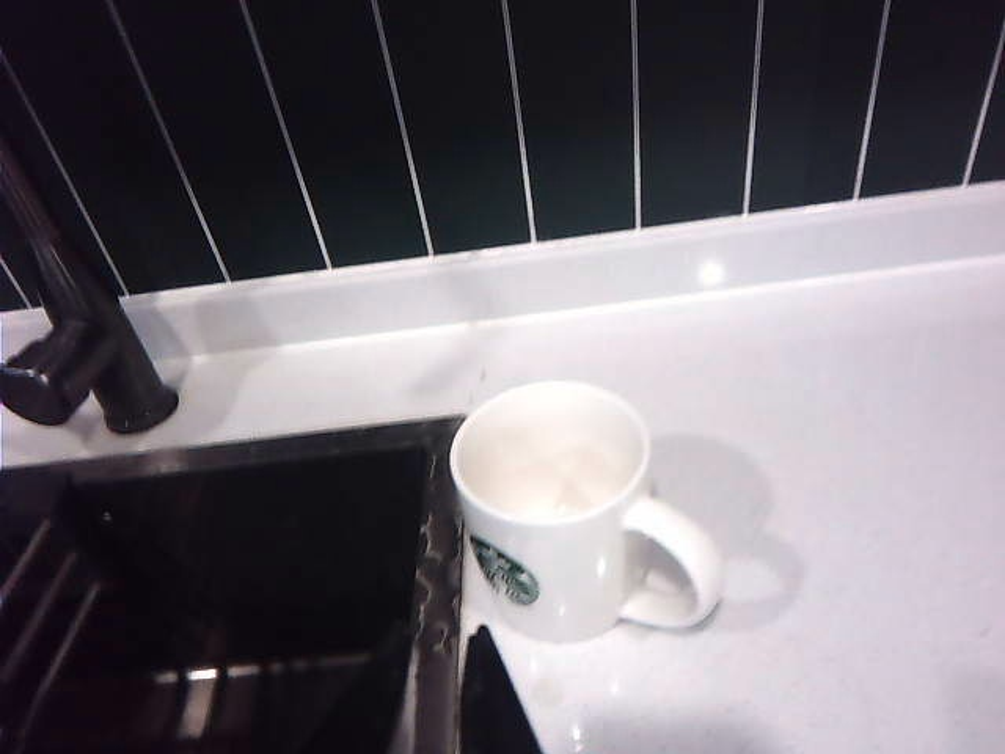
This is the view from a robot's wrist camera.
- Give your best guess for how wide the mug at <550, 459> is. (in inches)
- approximately 3 inches
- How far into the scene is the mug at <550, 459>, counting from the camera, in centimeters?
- approximately 35 centimeters
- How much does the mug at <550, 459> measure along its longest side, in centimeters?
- approximately 12 centimeters
